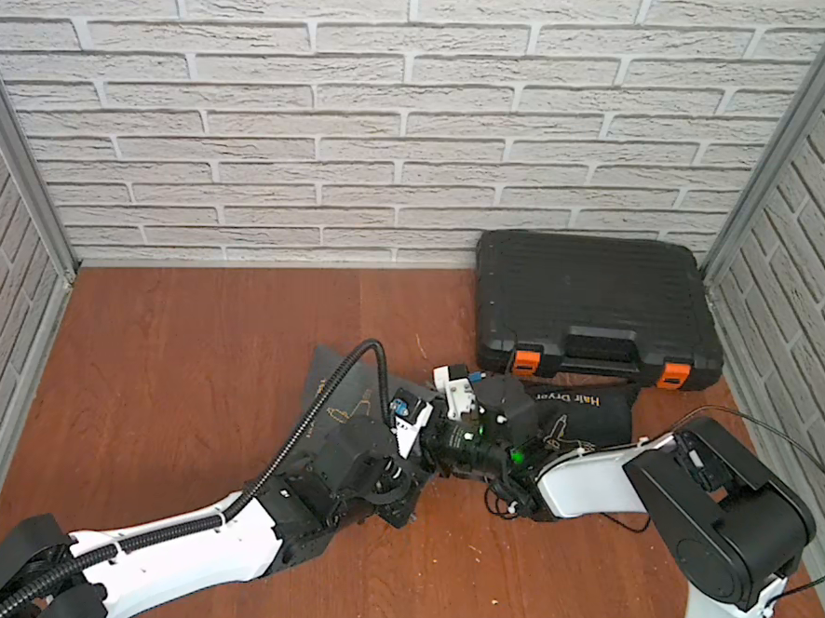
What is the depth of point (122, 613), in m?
0.476
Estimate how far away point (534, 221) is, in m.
1.199
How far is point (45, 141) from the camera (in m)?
1.067
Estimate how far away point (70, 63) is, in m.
0.968
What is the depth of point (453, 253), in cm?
124.1
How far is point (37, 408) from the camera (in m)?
1.029
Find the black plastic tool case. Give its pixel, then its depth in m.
(647, 295), 1.125 m
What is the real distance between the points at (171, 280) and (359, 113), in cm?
45.3
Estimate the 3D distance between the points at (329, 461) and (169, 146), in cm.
66.8
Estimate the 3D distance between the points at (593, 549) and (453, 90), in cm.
68.2
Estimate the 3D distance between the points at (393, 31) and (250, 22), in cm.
19.6
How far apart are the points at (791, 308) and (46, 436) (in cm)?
116.0
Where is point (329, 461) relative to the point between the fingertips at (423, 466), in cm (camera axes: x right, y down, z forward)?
-10.8, -4.5, -20.1
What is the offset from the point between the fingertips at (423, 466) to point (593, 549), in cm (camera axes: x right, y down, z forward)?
23.5, 12.4, 6.6
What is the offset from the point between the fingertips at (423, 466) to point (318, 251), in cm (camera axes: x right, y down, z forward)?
-15.3, -31.7, 40.4
